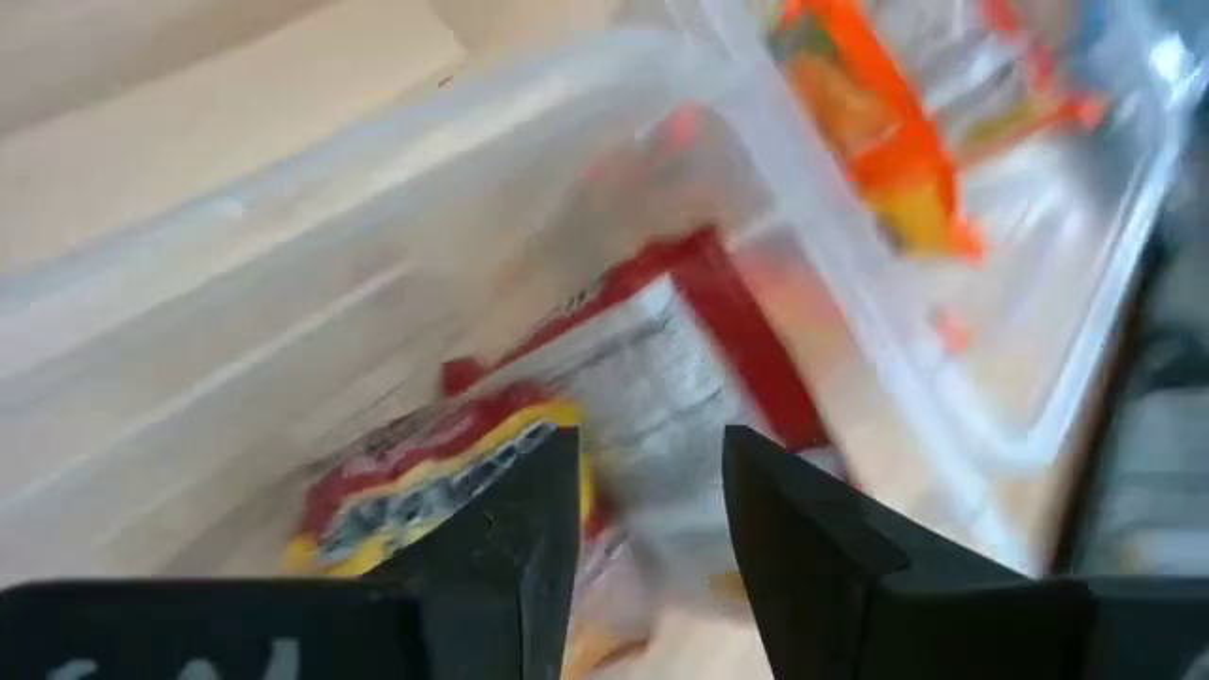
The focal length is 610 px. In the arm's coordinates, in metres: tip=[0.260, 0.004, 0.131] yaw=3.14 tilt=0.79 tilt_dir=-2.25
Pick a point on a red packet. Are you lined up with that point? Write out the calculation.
Red packet: pixel (624, 378)
Where the gripper would land if lowered straight down: (419, 465)
Offset right in the image: about 0.015 m
Offset up in the image: about 0.018 m
Image right, in the arm's axes = (cos(yaw), sin(yaw)) = (cos(3.14), sin(3.14)) = (-1.000, 0.002)
Image up, in the arm's axes = (-sin(yaw), cos(yaw)) = (-0.002, -1.000)
Move = offset right * image right + offset up * image up = 0.015 * (-1.000, 0.002) + 0.018 * (-0.002, -1.000) = (-0.015, -0.018) m
Goal = tip + move = (0.260, 0.004) + (-0.015, -0.018) = (0.245, -0.014) m
Distance to move = sqrt((-0.015)^2 + (-0.018)^2) = 0.023 m
Lined up (within 0.02 m)? 0.023 >= 0.02, so no
